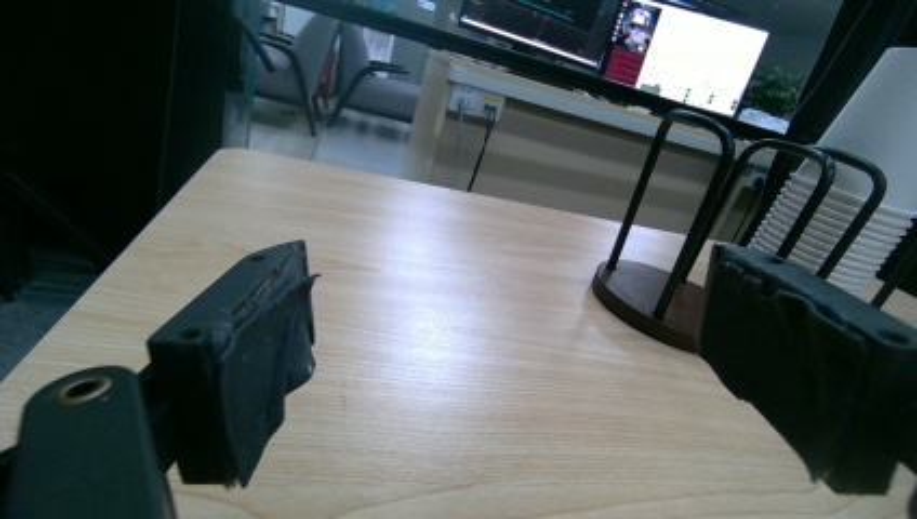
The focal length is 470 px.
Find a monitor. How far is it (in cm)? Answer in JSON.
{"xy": [682, 55], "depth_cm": 184.6}
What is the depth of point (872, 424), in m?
0.06
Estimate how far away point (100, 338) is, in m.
0.17
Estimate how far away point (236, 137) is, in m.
1.46
